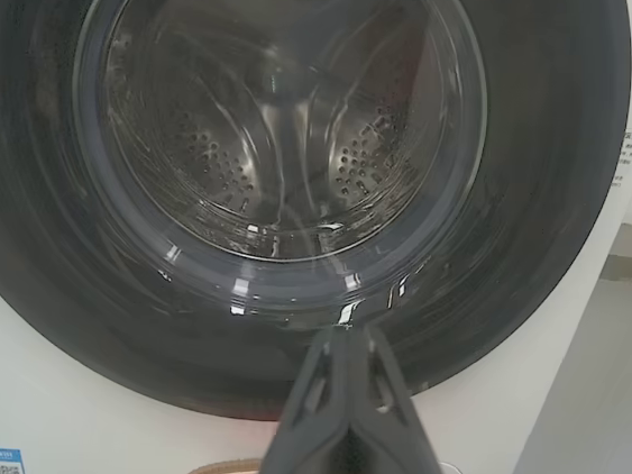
Which of the surface at column 86, row 60 or the surface at column 338, row 166 is the shorter distance from the camera?
Answer:
The surface at column 86, row 60.
The surface at column 263, row 402: more than 100 cm from the lens or not? Reply YES or NO.
Answer:
NO.
Looking at this photo, what's the depth of the surface at column 266, row 76? A rough figure will do.
Answer:
Approximately 42 cm.
Estimate how far from the lens the surface at column 302, row 160 is. A rough figure will do.
Answer:
Approximately 46 cm.
Checking: how far is the surface at column 253, row 122 from my camera right now? A rough figure will do.
Answer:
Approximately 44 cm.
What distance is there between the surface at column 253, row 122 and the surface at column 266, row 76? A rough figure will do.
Answer:
Approximately 4 cm.
